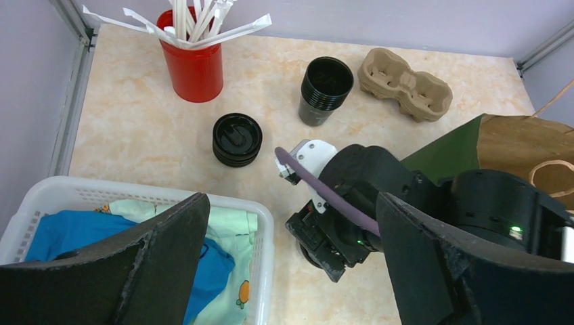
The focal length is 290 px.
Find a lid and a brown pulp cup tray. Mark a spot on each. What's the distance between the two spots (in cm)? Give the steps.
Lid: pixel (237, 135), depth ≈ 55.1 cm
Brown pulp cup tray: pixel (421, 91), depth ≈ 69.0 cm
Offset across the image ≈ 42.4 cm
Depth offset = 69.0 - 55.1 = 13.9 cm
Total distance = √(offset across the image² + depth offset²) = √(42.4² + 13.9²) = 44.6 cm
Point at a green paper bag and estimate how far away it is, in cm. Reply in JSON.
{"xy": [507, 143], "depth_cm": 46.4}
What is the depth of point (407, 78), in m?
0.66
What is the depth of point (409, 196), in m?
0.23
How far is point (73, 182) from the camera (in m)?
0.42
